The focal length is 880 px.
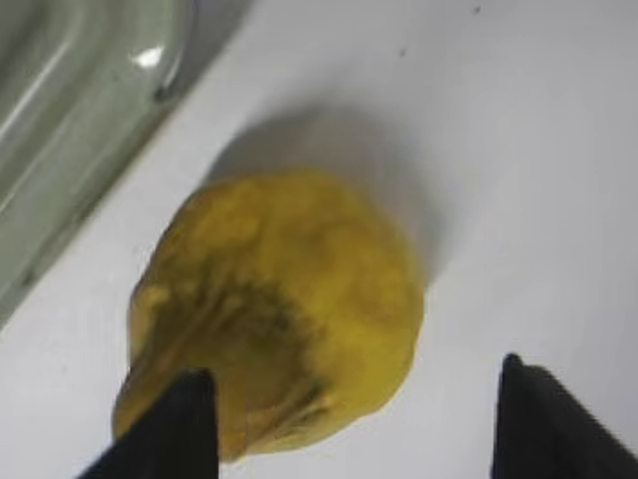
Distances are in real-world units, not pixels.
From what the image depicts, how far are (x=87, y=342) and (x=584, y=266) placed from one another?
5.54 inches

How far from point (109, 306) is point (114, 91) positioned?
0.299ft

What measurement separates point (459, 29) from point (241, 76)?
0.057 m

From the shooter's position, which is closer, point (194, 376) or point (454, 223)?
point (194, 376)

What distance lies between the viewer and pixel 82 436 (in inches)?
10.37

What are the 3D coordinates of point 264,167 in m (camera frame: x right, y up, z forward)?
(-0.014, 0.019, 0.237)

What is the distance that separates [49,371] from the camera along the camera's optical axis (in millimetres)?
258

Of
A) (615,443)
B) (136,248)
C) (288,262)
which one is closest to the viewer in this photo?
(615,443)

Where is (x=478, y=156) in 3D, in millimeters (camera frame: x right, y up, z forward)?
(42, 22, 234)

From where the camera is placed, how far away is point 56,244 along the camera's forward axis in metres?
0.193

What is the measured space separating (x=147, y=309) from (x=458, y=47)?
0.336ft

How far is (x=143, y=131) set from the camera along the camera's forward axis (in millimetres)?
183

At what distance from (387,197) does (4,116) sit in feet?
0.334

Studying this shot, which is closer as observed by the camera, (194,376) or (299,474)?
(194,376)

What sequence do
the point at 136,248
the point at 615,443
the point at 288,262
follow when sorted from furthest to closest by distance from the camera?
the point at 136,248 → the point at 288,262 → the point at 615,443

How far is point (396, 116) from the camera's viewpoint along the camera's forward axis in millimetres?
232

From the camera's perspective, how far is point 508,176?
235 millimetres

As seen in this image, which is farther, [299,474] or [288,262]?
[299,474]

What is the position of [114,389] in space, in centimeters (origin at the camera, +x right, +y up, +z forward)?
(-5.9, -4.3, 25.9)

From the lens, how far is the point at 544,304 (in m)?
0.246

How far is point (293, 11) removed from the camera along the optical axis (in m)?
0.225

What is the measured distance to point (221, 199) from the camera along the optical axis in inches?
7.90

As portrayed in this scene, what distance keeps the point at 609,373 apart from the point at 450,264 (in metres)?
0.057
